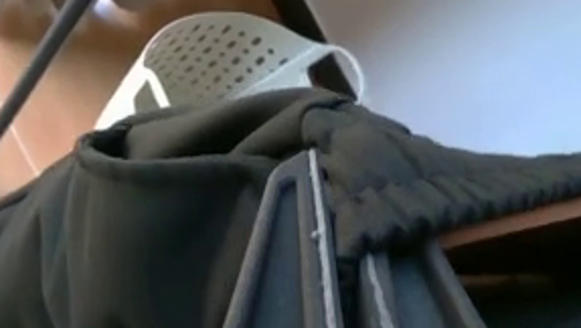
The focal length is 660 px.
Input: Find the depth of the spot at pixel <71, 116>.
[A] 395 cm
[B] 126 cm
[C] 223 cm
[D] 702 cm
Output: B
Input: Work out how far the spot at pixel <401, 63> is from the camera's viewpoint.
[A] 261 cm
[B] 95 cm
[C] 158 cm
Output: C
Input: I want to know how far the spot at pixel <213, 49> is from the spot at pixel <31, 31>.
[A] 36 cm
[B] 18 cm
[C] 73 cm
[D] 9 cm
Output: A
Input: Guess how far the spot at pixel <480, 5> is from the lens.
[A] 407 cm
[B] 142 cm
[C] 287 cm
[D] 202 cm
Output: B
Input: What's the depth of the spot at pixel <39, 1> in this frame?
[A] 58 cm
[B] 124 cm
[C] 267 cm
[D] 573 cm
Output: B
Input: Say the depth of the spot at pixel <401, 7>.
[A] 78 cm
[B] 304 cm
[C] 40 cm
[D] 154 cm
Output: D
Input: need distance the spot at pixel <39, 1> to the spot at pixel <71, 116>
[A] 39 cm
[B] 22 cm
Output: B
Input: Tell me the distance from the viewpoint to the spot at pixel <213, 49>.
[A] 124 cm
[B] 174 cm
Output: A
